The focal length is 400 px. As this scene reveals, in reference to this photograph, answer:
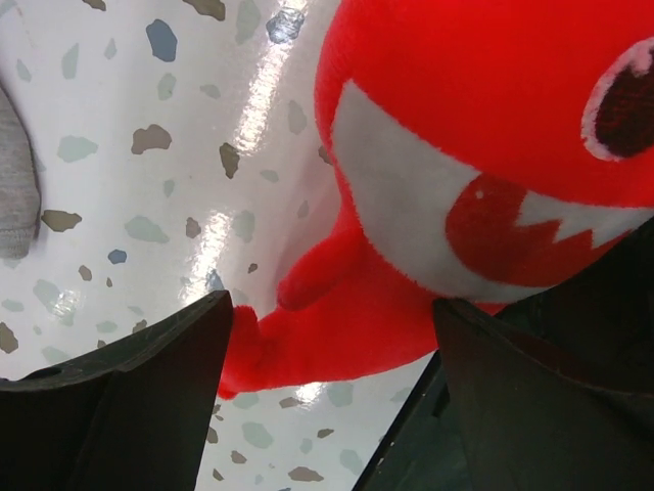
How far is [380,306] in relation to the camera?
0.14 metres

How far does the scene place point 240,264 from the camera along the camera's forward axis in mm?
197

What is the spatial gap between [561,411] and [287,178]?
5.65 inches

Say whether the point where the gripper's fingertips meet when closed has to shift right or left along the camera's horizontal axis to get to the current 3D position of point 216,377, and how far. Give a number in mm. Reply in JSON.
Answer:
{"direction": "left", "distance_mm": 36}

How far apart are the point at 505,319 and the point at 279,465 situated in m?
0.16

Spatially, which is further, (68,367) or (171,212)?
(171,212)

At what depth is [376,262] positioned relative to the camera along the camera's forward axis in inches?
5.06

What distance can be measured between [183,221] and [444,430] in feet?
0.58

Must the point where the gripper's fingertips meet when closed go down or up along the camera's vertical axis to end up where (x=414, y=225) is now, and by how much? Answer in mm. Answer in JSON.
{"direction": "up", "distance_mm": 25}

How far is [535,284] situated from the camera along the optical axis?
0.12 meters

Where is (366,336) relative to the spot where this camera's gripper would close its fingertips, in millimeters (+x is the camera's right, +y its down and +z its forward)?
(13, 13, 0)

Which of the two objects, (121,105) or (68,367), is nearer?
(68,367)

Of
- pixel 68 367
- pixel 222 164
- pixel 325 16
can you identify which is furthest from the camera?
pixel 222 164

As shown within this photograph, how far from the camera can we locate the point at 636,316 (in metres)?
0.13

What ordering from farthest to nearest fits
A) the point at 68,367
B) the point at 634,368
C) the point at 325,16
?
1. the point at 325,16
2. the point at 634,368
3. the point at 68,367

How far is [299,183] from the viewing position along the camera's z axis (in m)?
0.18

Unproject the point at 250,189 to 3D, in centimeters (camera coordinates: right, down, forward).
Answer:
(-3.9, -2.8, 18.4)

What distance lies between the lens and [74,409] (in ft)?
0.20

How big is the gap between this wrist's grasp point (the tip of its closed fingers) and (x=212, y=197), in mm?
79

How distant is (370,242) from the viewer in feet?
0.41

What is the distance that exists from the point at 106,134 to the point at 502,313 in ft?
0.66

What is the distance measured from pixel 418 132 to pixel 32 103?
0.18m

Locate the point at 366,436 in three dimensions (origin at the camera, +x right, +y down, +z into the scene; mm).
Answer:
(18, 107, 231)

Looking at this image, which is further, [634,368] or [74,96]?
[74,96]

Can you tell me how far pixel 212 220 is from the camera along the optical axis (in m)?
0.19

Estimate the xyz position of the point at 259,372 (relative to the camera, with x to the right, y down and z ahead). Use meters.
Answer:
(-0.030, 0.048, 0.160)

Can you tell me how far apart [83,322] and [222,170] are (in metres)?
0.12
